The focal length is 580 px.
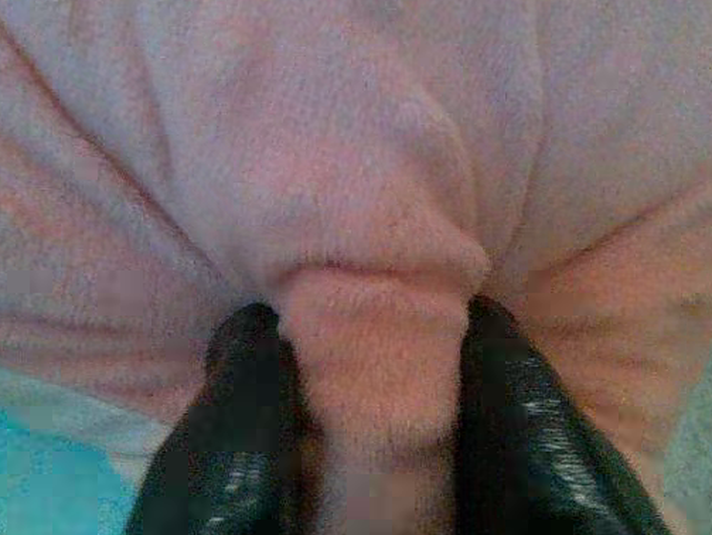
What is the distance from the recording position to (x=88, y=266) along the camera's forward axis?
3.33 inches

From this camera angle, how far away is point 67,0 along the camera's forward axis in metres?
0.073

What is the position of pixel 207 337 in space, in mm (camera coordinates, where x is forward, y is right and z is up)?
(95, -25, -12)

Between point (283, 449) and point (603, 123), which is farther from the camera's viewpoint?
point (603, 123)

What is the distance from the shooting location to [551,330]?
0.334 ft

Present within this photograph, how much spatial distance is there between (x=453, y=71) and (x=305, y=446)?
0.170 feet

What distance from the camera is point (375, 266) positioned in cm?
6.8

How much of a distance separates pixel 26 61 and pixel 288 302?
4.9cm

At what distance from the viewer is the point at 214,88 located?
7.1 centimetres

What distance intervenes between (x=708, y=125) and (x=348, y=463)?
7.7 cm

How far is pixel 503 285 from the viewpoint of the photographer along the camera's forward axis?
10.2cm

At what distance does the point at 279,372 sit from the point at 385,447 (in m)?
0.015

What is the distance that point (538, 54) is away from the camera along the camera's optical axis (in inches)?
3.24

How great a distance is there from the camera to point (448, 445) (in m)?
0.070

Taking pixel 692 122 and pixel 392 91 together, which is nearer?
pixel 392 91

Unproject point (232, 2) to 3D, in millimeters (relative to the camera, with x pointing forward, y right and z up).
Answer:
(69, -15, 32)

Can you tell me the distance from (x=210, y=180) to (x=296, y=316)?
21mm

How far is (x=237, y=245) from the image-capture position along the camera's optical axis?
7.6cm

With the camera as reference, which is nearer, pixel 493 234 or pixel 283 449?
pixel 283 449

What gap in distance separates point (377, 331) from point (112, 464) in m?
0.085

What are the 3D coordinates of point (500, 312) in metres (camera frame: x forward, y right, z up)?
(0.081, 0.020, -0.006)
